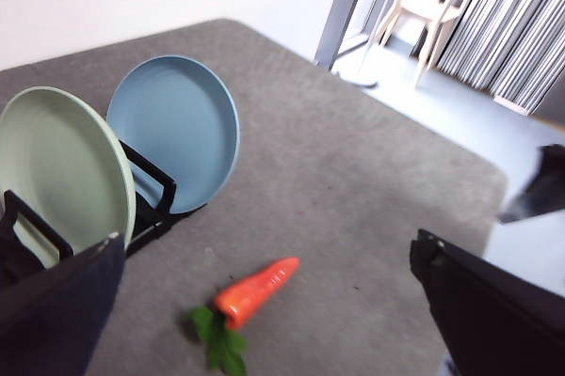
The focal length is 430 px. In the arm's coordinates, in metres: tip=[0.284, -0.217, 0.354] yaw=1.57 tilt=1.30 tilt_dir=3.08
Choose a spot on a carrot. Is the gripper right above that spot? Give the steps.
Carrot: at (255, 290)
Spot straight below the gripper: below the picture
Gap right in the picture ≈ 0.049 m
Gap up in the picture ≈ 0.212 m
Picture right, in the arm's axes = (cos(yaw), sin(yaw)) = (cos(1.57), sin(1.57)) = (0.001, 1.000)
Picture up, in the arm's axes = (-sin(yaw), cos(yaw)) = (-1.000, 0.001)
Move = gap right * picture right + gap up * picture up = 0.049 * (0.001, 1.000) + 0.212 * (-1.000, 0.001) = (-0.212, 0.049) m
New position = tip + move = (0.284, -0.217) + (-0.212, 0.049) = (0.072, -0.168) m
Length of the move = sqrt((-0.212)^2 + 0.049^2) = 0.218 m
Lined up (within 0.02 m)? 0.218 >= 0.02, so no
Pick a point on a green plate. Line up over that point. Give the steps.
Green plate: at (62, 168)
Spot straight below the gripper: below the picture
Gap right in the picture ≈ -0.183 m
Gap up in the picture ≈ 0.283 m
Picture right, in the arm's axes = (cos(yaw), sin(yaw)) = (cos(1.57), sin(1.57)) = (0.001, 1.000)
Picture up, in the arm's axes = (-sin(yaw), cos(yaw)) = (-1.000, 0.001)
Move = gap right * picture right + gap up * picture up = -0.183 * (0.001, 1.000) + 0.283 * (-1.000, 0.001) = (-0.283, -0.183) m
New position = tip + move = (0.284, -0.217) + (-0.283, -0.183) = (0.001, -0.400) m
Length of the move = sqrt((-0.283)^2 + (-0.183)^2) = 0.337 m
Lined up to begin with (within 0.02 m)? 0.337 >= 0.02, so no
